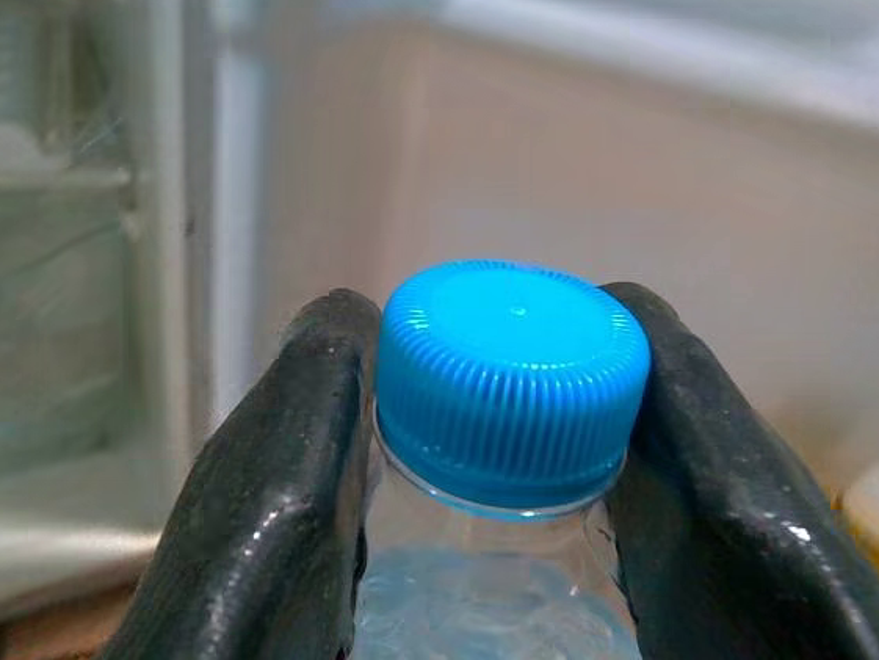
What width must the gripper clear to close on the blue cap? Roughly is fine. -> 3 cm
Estimate the camera's range to the blue cap. Roughly is fine. -> 6 cm
What distance is the fridge from the camera at? Roughly is fine. -> 24 cm
